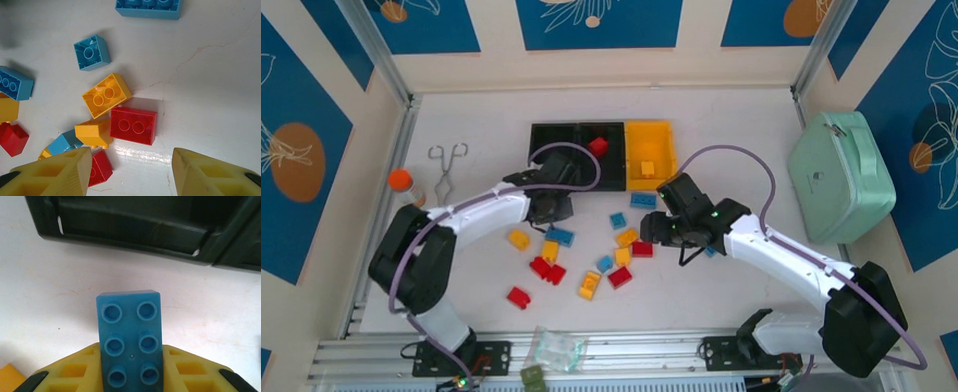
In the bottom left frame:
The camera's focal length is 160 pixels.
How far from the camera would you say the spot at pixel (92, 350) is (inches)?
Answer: 3.3 inches
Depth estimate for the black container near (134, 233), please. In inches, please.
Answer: 4.0 inches
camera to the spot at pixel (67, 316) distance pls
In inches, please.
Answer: 5.3 inches
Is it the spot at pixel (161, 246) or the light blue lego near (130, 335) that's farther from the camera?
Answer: the spot at pixel (161, 246)
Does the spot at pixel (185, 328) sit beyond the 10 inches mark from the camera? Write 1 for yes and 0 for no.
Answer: 0
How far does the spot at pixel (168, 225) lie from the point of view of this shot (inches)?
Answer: 3.9 inches
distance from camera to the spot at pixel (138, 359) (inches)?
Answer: 3.1 inches
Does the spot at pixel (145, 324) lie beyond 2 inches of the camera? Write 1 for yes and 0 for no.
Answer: 1
